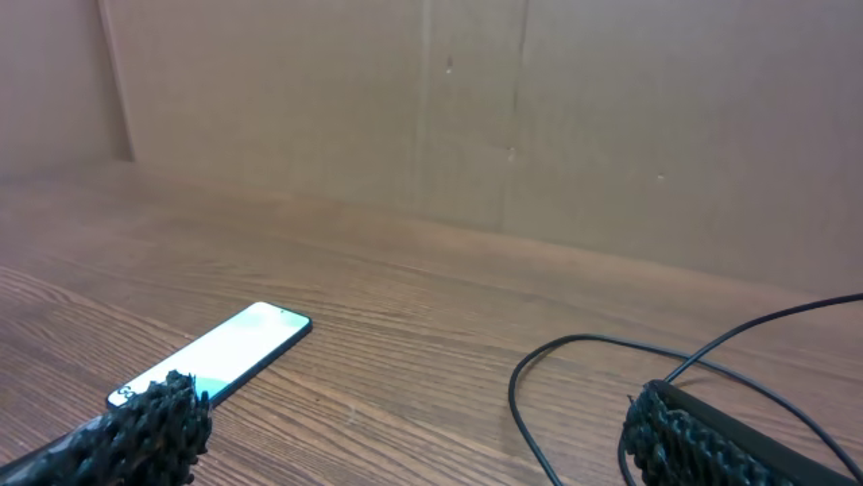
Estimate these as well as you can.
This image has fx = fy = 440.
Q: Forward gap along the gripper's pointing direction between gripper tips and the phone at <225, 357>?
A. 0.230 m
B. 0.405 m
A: A
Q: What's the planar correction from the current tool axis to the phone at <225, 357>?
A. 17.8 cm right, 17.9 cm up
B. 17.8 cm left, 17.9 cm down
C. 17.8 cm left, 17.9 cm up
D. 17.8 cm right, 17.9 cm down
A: B
